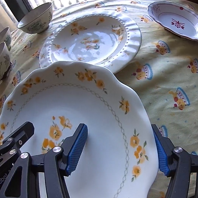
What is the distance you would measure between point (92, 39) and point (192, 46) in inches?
9.11

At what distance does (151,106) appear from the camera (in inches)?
6.77

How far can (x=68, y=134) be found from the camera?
13.2 cm

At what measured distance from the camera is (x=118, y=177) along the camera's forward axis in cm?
9.5

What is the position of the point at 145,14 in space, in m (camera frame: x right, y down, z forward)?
(0.119, -0.239, 0.249)

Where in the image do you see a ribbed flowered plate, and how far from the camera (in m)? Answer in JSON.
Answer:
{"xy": [91, 41], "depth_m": 0.231}

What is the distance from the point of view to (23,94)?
14.7 cm

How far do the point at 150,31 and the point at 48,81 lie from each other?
0.789 ft

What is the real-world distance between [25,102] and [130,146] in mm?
150

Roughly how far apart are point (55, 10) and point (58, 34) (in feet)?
0.787

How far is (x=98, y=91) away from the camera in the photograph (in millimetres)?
125

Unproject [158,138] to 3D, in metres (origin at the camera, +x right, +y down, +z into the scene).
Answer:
(0.047, 0.033, 0.084)

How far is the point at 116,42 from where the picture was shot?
0.696 feet

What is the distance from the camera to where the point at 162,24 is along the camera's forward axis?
0.184m

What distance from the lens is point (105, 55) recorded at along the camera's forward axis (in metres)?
0.208

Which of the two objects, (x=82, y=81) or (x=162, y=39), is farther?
(x=162, y=39)

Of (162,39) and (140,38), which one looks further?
(162,39)

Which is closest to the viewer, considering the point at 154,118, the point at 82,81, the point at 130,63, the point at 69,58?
the point at 82,81
